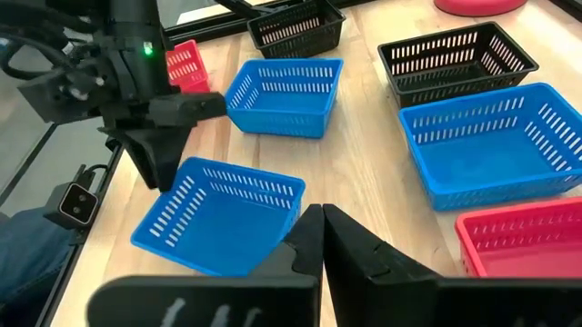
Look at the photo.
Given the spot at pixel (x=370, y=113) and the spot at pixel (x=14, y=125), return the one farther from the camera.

The spot at pixel (x=14, y=125)

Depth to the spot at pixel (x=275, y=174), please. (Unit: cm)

30 cm

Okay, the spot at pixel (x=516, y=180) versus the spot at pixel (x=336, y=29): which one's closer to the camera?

The spot at pixel (x=516, y=180)

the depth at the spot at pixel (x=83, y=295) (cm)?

32 cm

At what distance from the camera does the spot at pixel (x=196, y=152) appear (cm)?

43 cm

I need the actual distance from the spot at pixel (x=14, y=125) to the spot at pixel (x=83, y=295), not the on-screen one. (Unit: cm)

260 cm

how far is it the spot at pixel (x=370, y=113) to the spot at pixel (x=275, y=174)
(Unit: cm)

18 cm

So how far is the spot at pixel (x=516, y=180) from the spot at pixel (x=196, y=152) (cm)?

38 cm

